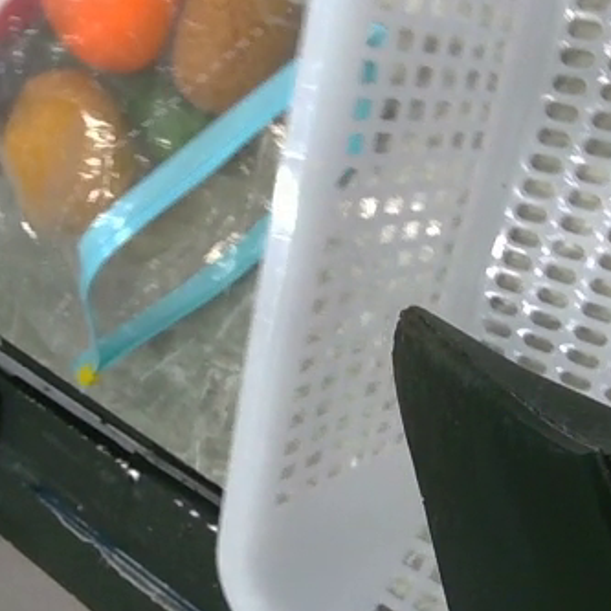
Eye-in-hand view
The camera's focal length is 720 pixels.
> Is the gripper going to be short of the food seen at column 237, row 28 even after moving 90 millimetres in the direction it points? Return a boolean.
true
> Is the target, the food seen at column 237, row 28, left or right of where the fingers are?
right
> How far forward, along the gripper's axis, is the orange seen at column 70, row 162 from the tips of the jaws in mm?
149 millimetres
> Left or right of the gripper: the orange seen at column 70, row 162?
left
